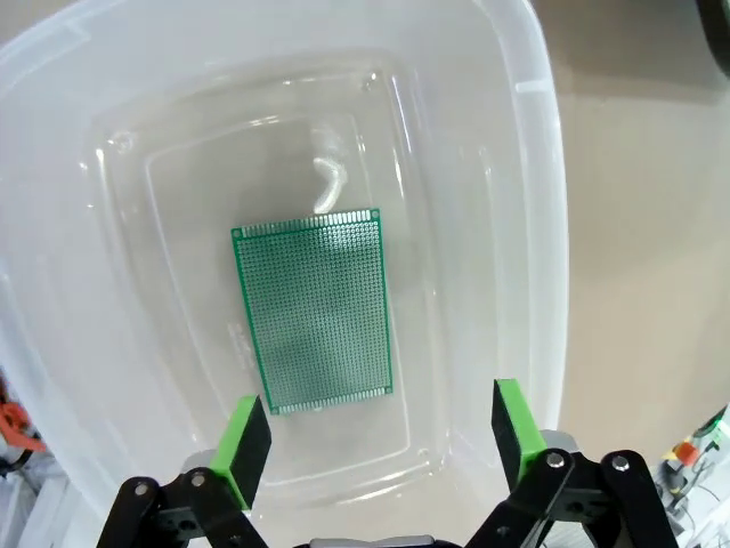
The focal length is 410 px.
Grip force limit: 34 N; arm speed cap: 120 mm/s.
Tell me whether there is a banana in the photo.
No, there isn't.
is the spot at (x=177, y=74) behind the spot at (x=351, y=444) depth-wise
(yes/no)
No
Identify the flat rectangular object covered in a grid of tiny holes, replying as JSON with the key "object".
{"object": "perforated circuit board"}
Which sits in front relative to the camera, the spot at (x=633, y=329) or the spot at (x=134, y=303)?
spot at (x=134, y=303)
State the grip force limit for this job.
34 N
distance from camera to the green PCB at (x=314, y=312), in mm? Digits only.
234
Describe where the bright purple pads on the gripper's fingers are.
The pads are green, not purple; they're on the fingertips at the bottom.
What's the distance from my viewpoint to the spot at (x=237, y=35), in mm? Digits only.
179
